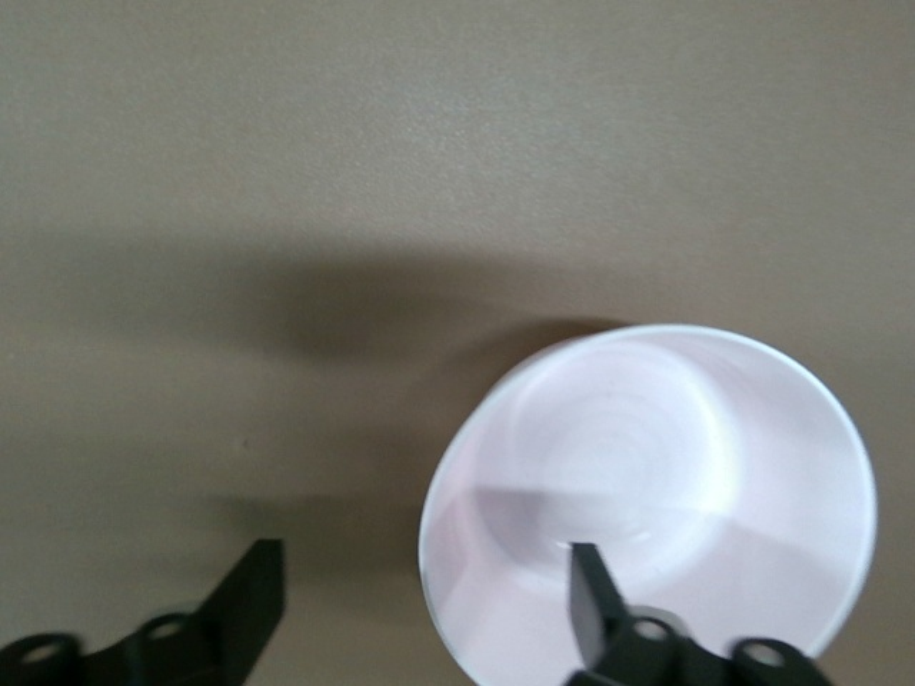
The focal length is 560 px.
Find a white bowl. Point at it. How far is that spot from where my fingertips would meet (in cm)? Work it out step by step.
Where the fingertips would meet: at (427, 558), depth ≈ 16.4 cm
White bowl: at (678, 446), depth ≈ 18.6 cm
Forward = object depth − fingertip depth = 18.6 − 16.4 = 2.2 cm
Right of the fingertips ≈ 8.3 cm
Down from the fingertips ≈ -2.9 cm
Total distance = √(forward² + right² + down²) = √(2.2² + 8.3² + (-2.9)²) = 9.1 cm
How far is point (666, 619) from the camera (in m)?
0.112
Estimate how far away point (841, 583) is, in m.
0.165
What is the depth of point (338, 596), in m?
0.195
